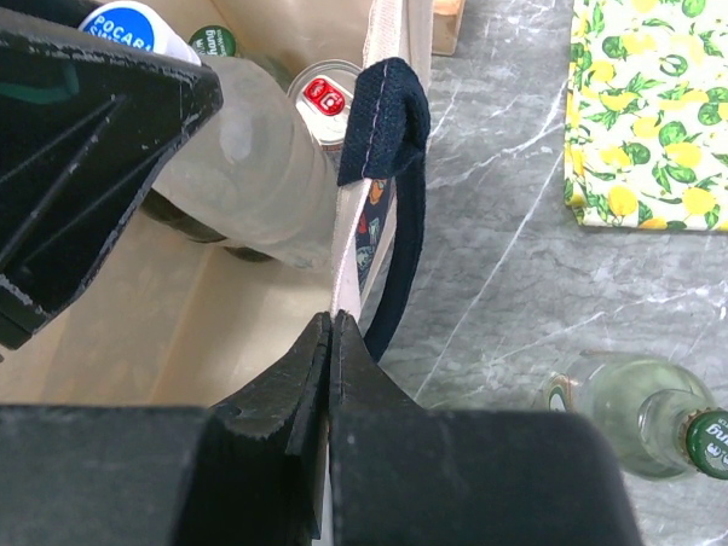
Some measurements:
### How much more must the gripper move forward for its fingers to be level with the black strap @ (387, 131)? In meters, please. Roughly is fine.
About 0.04 m along the axis.

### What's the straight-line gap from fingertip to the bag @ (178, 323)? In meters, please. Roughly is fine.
0.28 m in a straight line.

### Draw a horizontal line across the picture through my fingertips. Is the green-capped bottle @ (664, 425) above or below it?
The green-capped bottle @ (664, 425) appears below the fingertips in the picture.

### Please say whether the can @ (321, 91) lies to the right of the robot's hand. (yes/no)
No.

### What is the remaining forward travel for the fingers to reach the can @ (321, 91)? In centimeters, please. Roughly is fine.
About 17 cm, forward only.

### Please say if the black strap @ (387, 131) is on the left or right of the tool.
From what I can see, right.

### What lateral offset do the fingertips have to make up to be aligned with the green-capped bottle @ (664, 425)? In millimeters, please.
That's 142 mm to the right.

